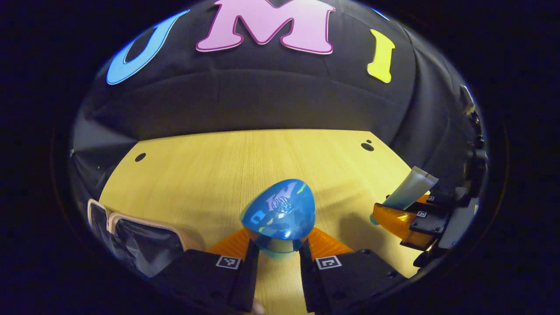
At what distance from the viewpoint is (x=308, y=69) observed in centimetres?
32.0

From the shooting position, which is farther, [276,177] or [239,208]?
[276,177]

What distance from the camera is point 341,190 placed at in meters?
0.30

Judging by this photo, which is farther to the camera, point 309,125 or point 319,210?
point 309,125

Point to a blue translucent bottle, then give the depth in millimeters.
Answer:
(280, 214), 79 millimeters

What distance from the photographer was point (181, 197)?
245 millimetres

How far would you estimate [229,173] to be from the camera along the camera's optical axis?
1.051ft

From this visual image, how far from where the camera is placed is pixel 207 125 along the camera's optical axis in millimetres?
418

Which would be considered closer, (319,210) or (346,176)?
(319,210)

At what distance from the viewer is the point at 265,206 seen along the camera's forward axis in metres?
0.08

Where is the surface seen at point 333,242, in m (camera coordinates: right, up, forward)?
(0.042, -0.076, 0.093)

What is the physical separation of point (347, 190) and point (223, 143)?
1.251 ft

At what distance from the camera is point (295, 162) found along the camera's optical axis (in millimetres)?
368

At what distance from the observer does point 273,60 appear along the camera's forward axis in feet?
0.92

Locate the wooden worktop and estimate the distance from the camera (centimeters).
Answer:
(210, 175), 30.8 centimeters

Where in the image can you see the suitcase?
[131,232]

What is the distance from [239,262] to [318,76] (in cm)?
47.1

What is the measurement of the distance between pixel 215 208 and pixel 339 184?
0.28 meters

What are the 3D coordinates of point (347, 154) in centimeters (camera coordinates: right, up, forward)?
(20.2, 2.3, 41.4)

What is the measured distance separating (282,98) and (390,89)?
47.4cm
